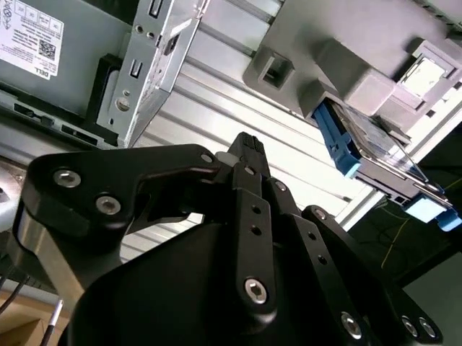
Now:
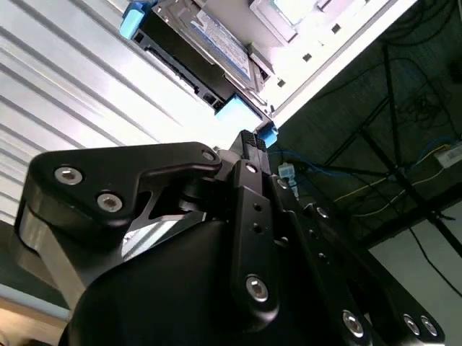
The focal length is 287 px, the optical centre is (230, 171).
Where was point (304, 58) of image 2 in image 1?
[428, 114]
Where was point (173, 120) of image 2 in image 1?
[310, 183]
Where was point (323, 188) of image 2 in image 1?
hidden
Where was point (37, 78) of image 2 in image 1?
hidden
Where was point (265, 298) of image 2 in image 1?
on the gripper
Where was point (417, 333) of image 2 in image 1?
on the gripper
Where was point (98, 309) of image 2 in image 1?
on the gripper
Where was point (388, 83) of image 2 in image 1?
out of view
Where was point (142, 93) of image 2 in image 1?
[284, 168]
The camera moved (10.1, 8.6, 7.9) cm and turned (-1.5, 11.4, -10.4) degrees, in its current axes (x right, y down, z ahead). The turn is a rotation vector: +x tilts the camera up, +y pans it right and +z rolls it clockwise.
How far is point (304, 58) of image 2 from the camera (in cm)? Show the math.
In image 1: (428, 114)
Lens distortion: small
Corrected for the turn = (428, 114) rotated by (1.5, -11.4, 10.4) degrees = (360, 141)
Parallax in y = 141 − 58 = 83 px
Pixels from centre = 141 − 171 = -30 px
Depth = (focal length × move down − pixels from centre × move ahead) / parallax = (287 × 8.6 − (-30) × 7.9) / 83 = (2468.2 − (-237)) / 83 = 2705.2 / 83 = 32.6 cm
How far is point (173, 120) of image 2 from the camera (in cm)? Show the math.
In image 1: (310, 183)
Lens distortion: small
Corrected for the turn = (310, 183) rotated by (1.5, -11.4, 10.4) degrees = (249, 184)
Parallax in x = 249 − 173 = 76 px
Pixels from centre = 249 − 230 = 19 px
Depth = (focal length × move right − pixels from centre × move ahead) / parallax = (287 × 10.1 − 19 × 7.9) / 76 = (2898.7 − 150.1) / 76 = 2748.6 / 76 = 36.2 cm
